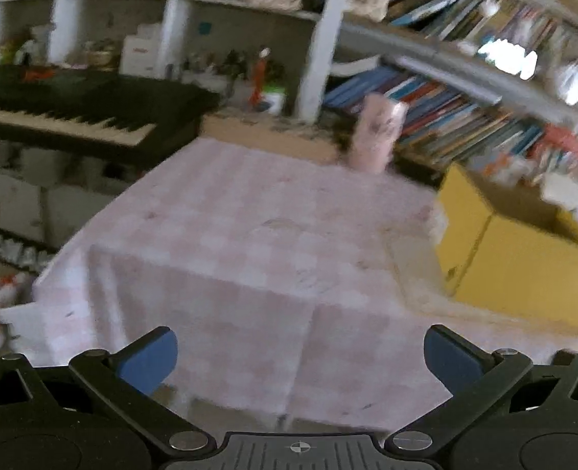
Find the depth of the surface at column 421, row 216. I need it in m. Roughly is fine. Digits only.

0.64

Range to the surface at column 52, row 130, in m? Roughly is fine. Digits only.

0.62

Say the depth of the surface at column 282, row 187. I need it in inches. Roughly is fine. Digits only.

24

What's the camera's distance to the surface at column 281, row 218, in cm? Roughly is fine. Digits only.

52

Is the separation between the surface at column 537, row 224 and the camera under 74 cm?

Yes

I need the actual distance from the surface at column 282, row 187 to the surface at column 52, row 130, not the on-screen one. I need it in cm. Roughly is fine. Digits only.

47

